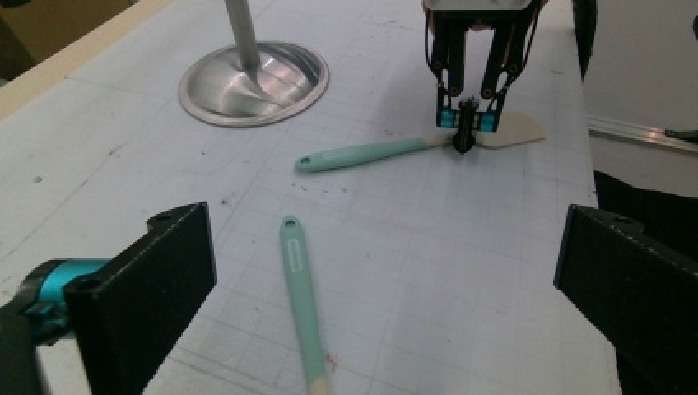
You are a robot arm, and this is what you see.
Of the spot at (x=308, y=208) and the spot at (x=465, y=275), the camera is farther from the spot at (x=308, y=208).
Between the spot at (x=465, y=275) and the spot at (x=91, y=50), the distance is 46.9cm.
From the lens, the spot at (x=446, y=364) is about 19.2cm away.
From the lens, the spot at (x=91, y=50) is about 41.0cm away.
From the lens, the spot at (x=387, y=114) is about 32.3cm away.
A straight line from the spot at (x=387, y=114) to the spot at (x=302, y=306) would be 19.0cm long.
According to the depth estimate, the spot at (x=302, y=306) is 20.8cm from the camera.
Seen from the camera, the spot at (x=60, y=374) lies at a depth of 19.1cm.
